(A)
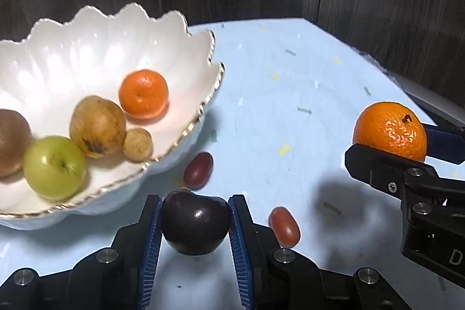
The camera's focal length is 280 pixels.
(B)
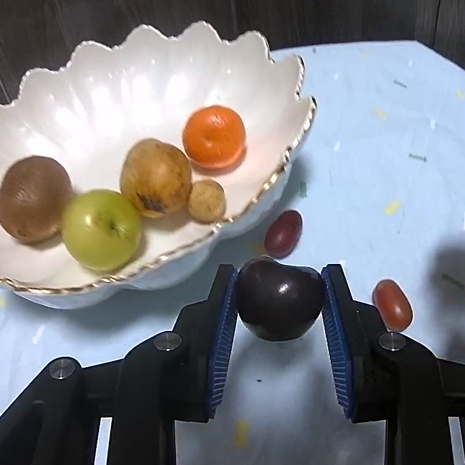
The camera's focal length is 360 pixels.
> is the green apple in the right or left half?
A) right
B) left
B) left
